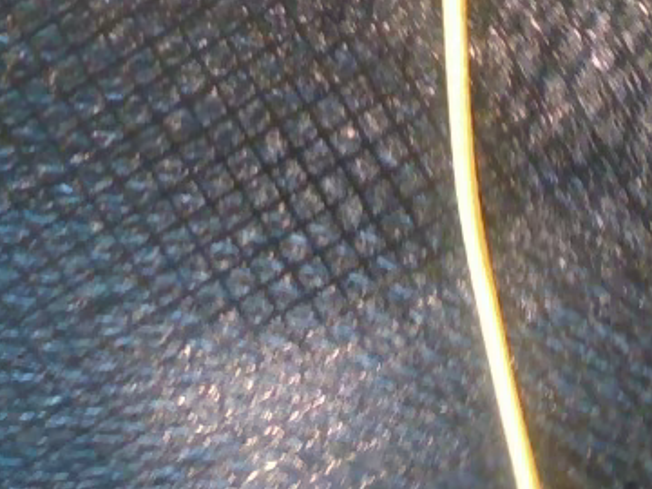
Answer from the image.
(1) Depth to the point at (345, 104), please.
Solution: About 29.3 centimetres.
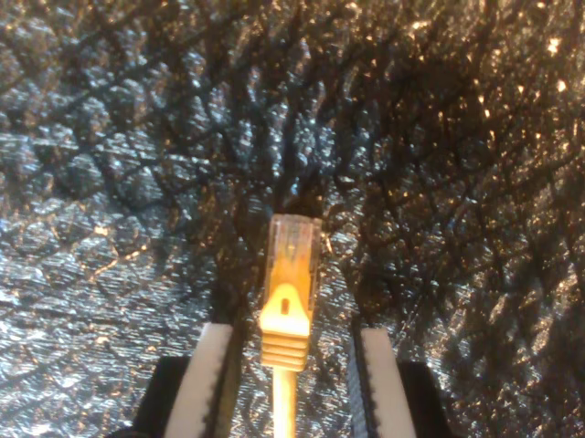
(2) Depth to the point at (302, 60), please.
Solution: About 11.6 centimetres.
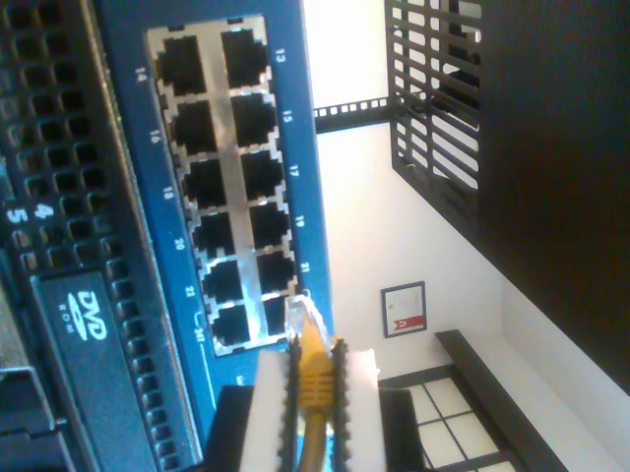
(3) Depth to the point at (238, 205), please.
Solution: About 15.0 centimetres.
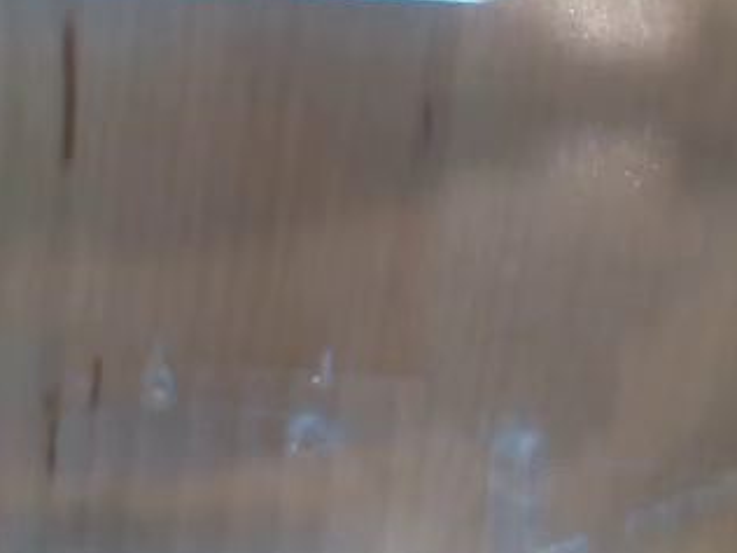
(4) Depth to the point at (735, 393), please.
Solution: About 17.9 centimetres.
